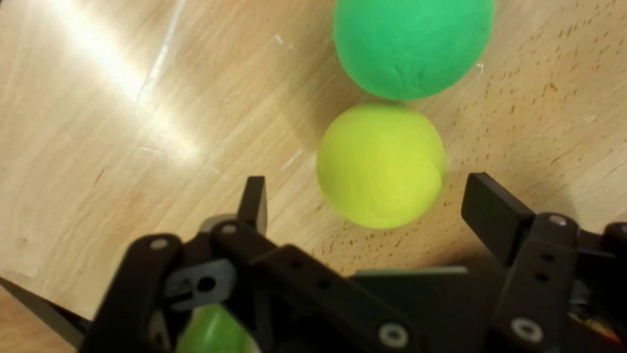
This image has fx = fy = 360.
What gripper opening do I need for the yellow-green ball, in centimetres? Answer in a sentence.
I'd say 5.6 cm.

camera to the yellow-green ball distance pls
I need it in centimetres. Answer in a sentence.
The depth is 14.3 cm.

